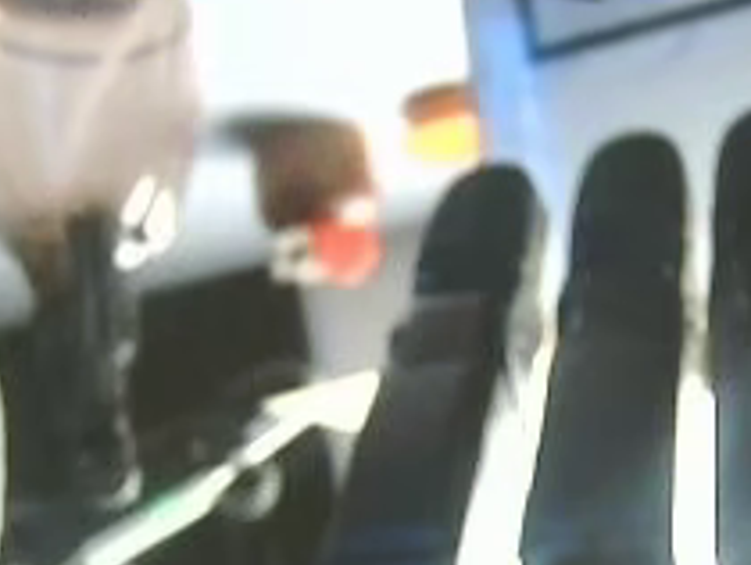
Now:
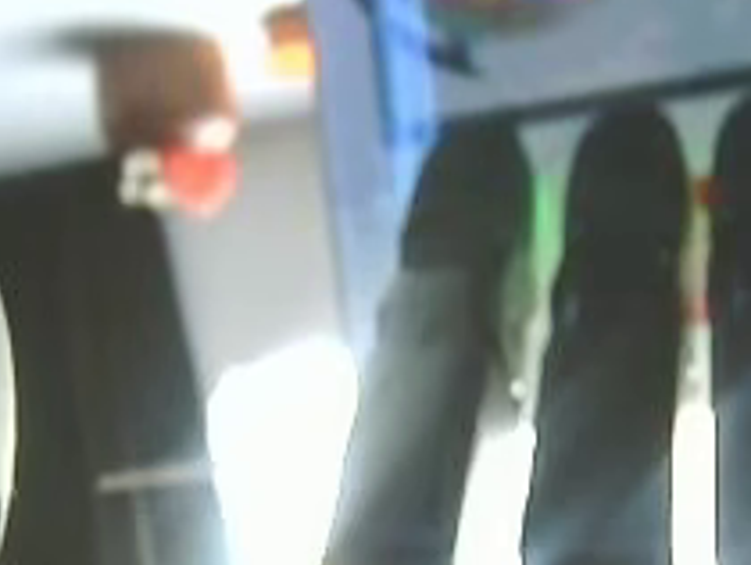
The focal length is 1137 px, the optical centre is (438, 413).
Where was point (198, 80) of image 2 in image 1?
[343, 162]
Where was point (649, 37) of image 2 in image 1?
out of view
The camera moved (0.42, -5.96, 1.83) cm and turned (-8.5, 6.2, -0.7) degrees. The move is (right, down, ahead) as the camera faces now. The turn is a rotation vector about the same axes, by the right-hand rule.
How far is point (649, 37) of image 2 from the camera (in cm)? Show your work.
Match in image 1: out of view, so can't triangulate
Depth ≈ 19.6 cm
